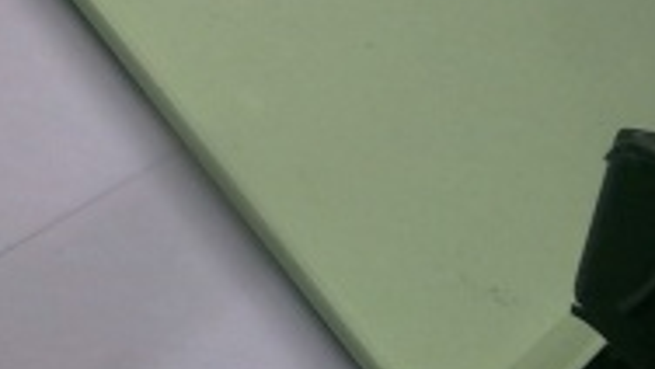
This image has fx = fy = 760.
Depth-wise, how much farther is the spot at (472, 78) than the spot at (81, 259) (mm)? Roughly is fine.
approx. 82 mm
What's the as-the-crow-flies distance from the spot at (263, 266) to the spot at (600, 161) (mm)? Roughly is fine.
approx. 125 mm
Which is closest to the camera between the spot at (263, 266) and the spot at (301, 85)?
the spot at (263, 266)
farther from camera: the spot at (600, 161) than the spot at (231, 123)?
yes
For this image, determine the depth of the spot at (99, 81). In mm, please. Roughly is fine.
approx. 209 mm
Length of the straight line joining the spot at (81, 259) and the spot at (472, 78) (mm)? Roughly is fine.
approx. 144 mm
